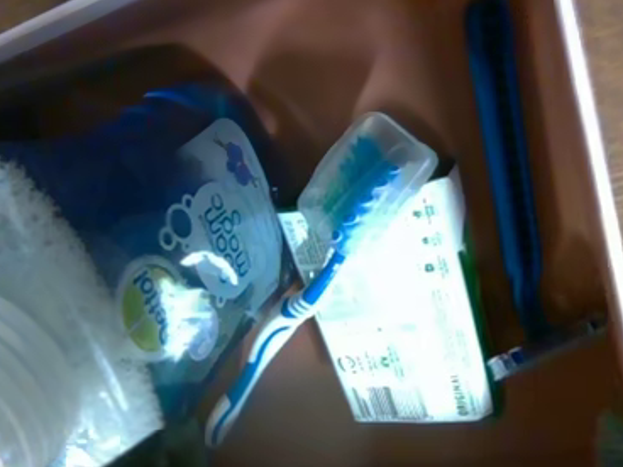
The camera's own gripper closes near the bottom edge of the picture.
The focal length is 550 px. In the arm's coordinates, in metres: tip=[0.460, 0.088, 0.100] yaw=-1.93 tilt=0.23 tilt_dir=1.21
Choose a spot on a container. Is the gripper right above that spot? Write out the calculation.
Container: pixel (325, 19)
Where the gripper would land: (447, 254)
Offset right in the image ≈ -0.044 m
Offset up in the image ≈ 0.065 m
Image right, in the arm's axes = (cos(yaw), sin(yaw)) = (cos(-1.93), sin(-1.93)) = (-0.352, -0.936)
Image up, in the arm's axes = (-sin(yaw), cos(yaw)) = (0.936, -0.352)
Move = offset right × image right + offset up × image up = -0.044 × (-0.352, -0.936) + 0.065 × (0.936, -0.352) = (0.076, 0.018) m
Goal = tip + move = (0.460, 0.088) + (0.076, 0.018) = (0.536, 0.106) m
Distance to move = √(0.076² + 0.018²) = 0.078 m
Lined up (within 0.02 m)? 0.078 ≥ 0.02, so no
